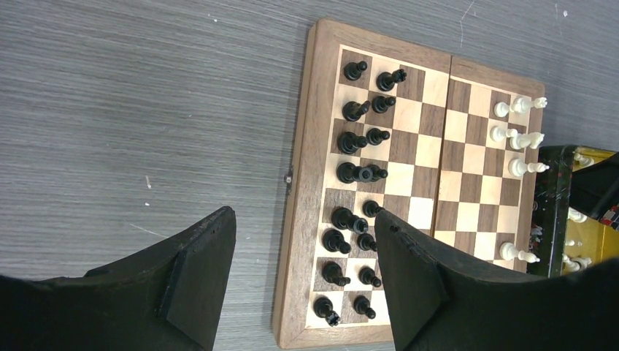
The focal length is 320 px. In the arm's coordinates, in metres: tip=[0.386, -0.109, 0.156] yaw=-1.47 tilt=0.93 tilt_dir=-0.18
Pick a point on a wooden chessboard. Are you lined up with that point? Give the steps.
Wooden chessboard: at (450, 189)
Where the gripper would land if lowered vertically: (252, 199)
Error right in the picture ≈ 0.197 m
Error up in the picture ≈ 0.006 m
Picture right, in the arm's axes = (cos(yaw), sin(yaw)) = (cos(-1.47), sin(-1.47)) = (0.101, -0.995)
Picture up, in the arm's axes = (-sin(yaw), cos(yaw)) = (0.995, 0.101)
Move = error right × picture right + error up × picture up = 0.197 × (0.101, -0.995) + 0.006 × (0.995, 0.101) = (0.026, -0.195) m
Target = tip + move = (0.386, -0.109) + (0.026, -0.195) = (0.412, -0.304) m
Length of the move = √(0.026² + (-0.195)²) = 0.197 m
Lined up (within 0.02 m)? 0.197 ≥ 0.02, so no
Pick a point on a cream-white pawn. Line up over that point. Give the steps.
Cream-white pawn: at (508, 251)
Where the gripper would land if lowered vertically: (252, 199)
Error right in the picture ≈ 0.276 m
Error up in the picture ≈ -0.063 m
Picture right, in the arm's axes = (cos(yaw), sin(yaw)) = (cos(-1.47), sin(-1.47)) = (0.101, -0.995)
Picture up, in the arm's axes = (-sin(yaw), cos(yaw)) = (0.995, 0.101)
Move = error right × picture right + error up × picture up = 0.276 × (0.101, -0.995) + (-0.063) × (0.995, 0.101) = (-0.035, -0.281) m
Target = tip + move = (0.386, -0.109) + (-0.035, -0.281) = (0.351, -0.390) m
Length of the move = √((-0.035)² + (-0.281)²) = 0.283 m
Already lined up (within 0.02 m)? 0.283 ≥ 0.02, so no
